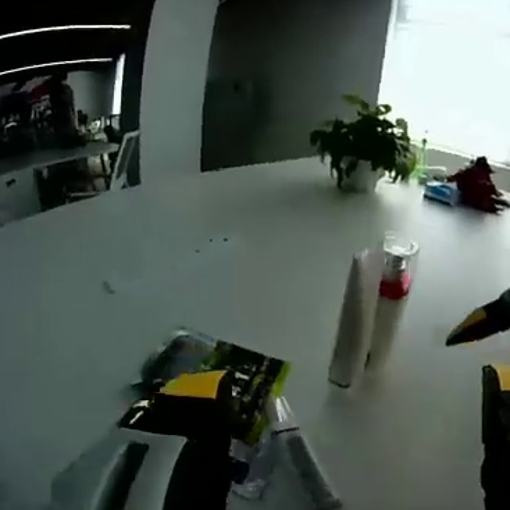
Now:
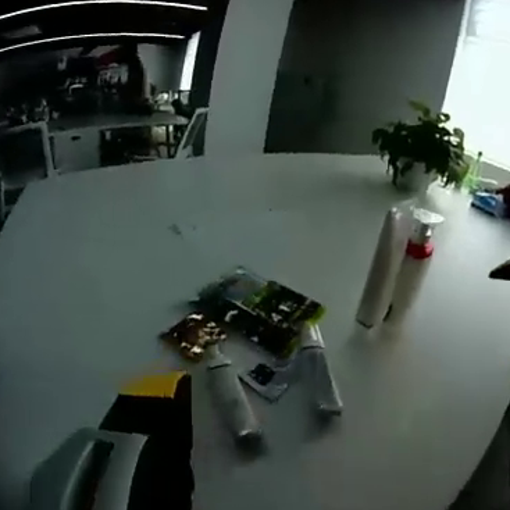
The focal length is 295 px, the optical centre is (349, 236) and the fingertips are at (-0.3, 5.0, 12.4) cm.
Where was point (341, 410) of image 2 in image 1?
[337, 503]
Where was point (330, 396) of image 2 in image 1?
[321, 489]
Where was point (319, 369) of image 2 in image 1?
[300, 457]
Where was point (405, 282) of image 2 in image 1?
[381, 327]
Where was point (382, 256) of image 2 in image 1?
[353, 304]
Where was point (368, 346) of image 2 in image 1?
[350, 403]
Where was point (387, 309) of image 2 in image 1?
[365, 359]
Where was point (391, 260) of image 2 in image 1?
[363, 308]
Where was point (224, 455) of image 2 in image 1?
out of view
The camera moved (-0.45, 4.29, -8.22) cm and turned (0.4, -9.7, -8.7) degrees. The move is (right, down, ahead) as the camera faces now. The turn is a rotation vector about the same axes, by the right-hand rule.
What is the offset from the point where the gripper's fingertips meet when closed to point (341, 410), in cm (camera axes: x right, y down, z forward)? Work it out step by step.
In image 1: (337, 503)
Lens distortion: too large to triangulate
Depth by eye ≈ 23.8 cm
Right of the camera ≈ -0.7 cm
Down from the camera ≈ 16.1 cm
Offset = (right, down, depth) − fingertips = (-0.7, 16.1, 23.8) − (-0.3, 5.0, 12.4) = (-0.4, 11.1, 11.4) cm
Would closing now pinch that exact spot? no
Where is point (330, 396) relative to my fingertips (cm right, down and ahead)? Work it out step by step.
In image 1: (321, 489)
Lens distortion: too large to triangulate
Depth by eye ≈ 24.9 cm
Right of the camera ≈ -1.8 cm
Down from the camera ≈ 15.2 cm
Offset = (right, down, depth) − fingertips = (-1.8, 15.2, 24.9) − (-0.3, 5.0, 12.4) = (-1.5, 10.2, 12.5) cm
Would closing now pinch that exact spot? no
